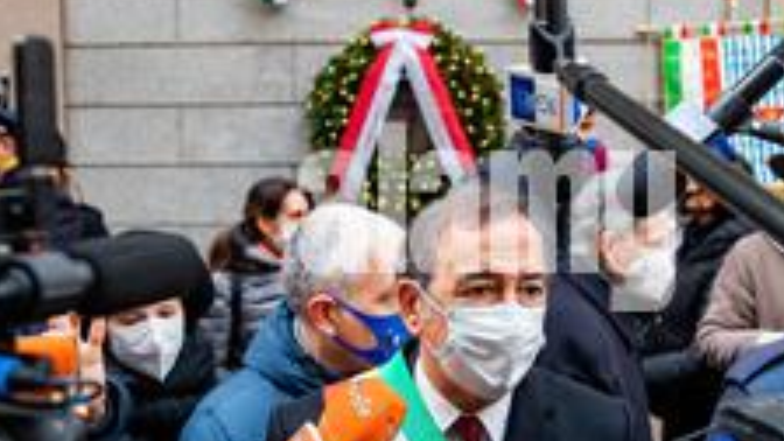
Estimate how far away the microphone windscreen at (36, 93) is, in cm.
153.8
